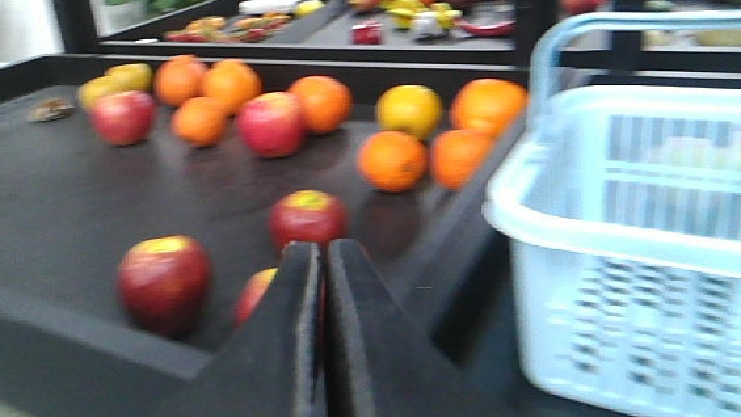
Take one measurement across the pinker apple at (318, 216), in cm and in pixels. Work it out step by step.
True span ≈ 7.6 cm
Edges: (268, 224), (347, 212)
Apparent span = √((347 - 268)² + (224 - 212)²) = 80 px
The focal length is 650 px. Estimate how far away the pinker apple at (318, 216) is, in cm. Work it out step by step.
Depth = focal length · true span / apparent span = 650 · 7.6 / 80 = 61.8 cm
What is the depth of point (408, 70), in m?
1.056
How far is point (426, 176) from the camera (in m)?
0.814
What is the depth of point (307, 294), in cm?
9.5
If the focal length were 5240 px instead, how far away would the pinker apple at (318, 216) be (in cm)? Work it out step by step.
Depth = focal length · true span / apparent span = 5240 · 7.6 / 80 = 497.8 cm
